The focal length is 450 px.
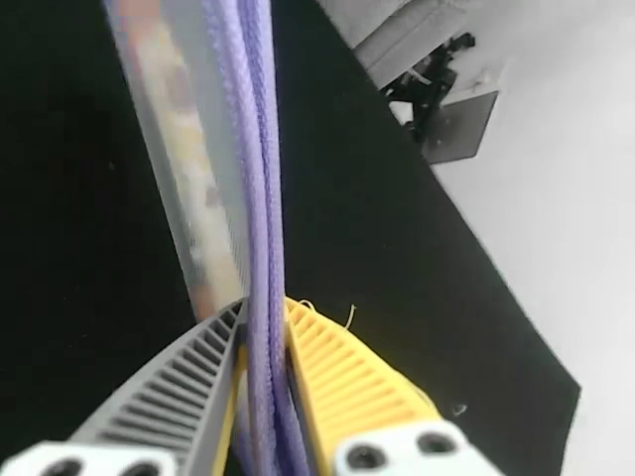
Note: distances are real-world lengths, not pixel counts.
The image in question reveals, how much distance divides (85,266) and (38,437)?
0.10 m

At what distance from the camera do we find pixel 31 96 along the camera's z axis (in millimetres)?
273

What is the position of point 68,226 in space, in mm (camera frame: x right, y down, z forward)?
(-151, -7, 274)

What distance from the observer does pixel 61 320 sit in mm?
260

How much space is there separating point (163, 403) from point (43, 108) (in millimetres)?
256

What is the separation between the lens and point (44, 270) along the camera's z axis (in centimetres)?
26.1

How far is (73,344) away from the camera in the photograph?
26.0cm

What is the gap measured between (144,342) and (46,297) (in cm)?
6.2

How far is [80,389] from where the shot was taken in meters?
0.26

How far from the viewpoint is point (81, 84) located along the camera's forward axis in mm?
290

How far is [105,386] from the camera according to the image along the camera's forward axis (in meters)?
0.26

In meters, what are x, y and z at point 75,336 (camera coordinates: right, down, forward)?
(-0.140, 0.057, 0.262)

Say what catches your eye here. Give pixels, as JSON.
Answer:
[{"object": "pouch", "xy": [261, 197]}]

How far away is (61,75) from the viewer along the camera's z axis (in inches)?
11.21

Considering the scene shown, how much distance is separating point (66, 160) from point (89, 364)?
0.12 meters
